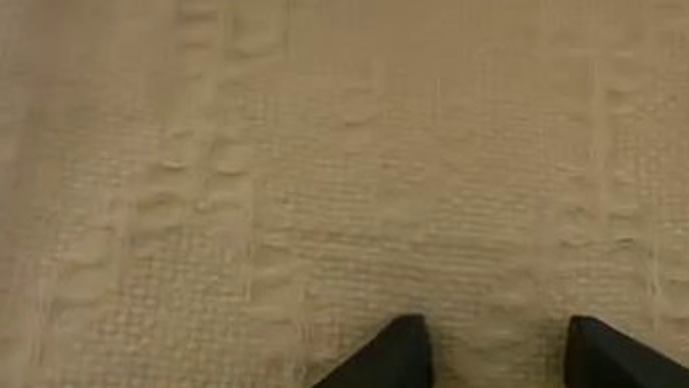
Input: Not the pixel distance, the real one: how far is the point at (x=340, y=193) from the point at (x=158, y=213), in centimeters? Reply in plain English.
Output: About 3.7 centimetres.
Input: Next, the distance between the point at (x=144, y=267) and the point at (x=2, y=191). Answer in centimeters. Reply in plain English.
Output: That's roughly 3.2 centimetres.
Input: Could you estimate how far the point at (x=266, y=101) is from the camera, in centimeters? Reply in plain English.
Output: Estimated at 14.7 centimetres.
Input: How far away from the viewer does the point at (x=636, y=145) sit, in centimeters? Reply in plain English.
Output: Roughly 14.1 centimetres.
